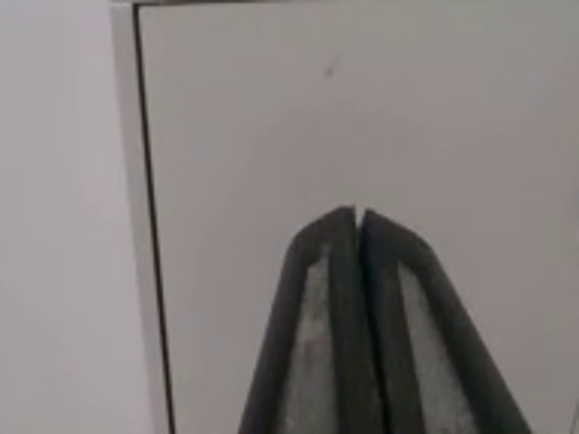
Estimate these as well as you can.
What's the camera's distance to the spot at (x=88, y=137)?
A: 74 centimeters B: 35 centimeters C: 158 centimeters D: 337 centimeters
A
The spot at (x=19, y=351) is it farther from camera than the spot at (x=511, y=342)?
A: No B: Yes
B
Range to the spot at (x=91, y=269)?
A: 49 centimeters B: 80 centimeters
B
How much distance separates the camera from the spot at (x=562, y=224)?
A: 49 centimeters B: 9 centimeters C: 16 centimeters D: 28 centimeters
A
